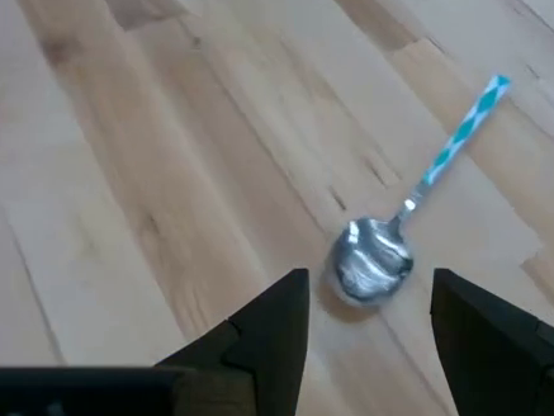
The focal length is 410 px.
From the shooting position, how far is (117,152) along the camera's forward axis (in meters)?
0.220

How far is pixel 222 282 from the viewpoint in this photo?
0.622 feet

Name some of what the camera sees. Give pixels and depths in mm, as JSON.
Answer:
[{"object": "spoon", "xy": [372, 261], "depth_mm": 177}]

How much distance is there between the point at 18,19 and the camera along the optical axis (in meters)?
0.259

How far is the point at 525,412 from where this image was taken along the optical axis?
58mm

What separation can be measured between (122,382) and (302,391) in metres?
0.148

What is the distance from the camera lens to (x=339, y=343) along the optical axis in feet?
0.581

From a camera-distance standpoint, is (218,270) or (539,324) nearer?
(539,324)

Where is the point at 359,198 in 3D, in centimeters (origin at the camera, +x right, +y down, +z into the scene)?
(4.3, -0.5, 20.8)

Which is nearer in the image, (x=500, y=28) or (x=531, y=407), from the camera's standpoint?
(x=531, y=407)

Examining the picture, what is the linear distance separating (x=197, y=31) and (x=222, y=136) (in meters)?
0.080

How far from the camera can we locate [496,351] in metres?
0.067

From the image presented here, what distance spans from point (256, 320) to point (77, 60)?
227mm

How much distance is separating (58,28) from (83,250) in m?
0.142

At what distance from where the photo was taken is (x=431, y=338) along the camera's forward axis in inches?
6.96

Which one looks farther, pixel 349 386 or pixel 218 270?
pixel 218 270

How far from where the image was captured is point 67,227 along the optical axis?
0.202 m

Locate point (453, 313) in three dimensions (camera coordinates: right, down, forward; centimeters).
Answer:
(3.8, 2.3, 8.5)
